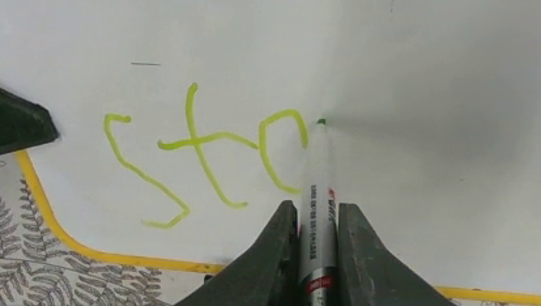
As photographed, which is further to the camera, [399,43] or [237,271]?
[399,43]

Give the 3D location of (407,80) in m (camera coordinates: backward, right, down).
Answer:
(-0.190, 0.047, -0.025)

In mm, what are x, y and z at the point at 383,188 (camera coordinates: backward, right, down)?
(-219, 45, 14)

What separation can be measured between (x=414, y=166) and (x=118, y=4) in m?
0.12

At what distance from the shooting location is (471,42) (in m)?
0.18

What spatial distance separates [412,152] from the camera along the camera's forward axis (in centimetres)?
20.7

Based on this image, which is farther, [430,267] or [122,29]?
[430,267]

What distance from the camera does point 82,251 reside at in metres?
0.28

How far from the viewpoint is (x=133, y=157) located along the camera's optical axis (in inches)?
9.44

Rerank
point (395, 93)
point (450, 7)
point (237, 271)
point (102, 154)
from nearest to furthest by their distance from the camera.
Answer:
point (237, 271) → point (450, 7) → point (395, 93) → point (102, 154)

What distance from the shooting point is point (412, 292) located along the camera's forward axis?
0.09 m

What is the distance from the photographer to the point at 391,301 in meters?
0.08

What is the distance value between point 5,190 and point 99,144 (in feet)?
0.39

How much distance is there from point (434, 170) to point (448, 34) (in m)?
0.06

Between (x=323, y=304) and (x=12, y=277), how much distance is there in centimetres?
25.6

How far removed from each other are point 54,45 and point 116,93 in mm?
28

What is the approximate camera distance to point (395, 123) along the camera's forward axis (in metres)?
0.20

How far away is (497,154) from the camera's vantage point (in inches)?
7.84

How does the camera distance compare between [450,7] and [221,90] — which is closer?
[450,7]

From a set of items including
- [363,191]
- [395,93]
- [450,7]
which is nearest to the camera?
[450,7]

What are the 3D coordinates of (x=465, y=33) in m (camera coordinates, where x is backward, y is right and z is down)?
(-0.176, 0.063, -0.039)

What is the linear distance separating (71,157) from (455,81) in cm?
16.1

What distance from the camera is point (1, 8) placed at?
0.21 meters
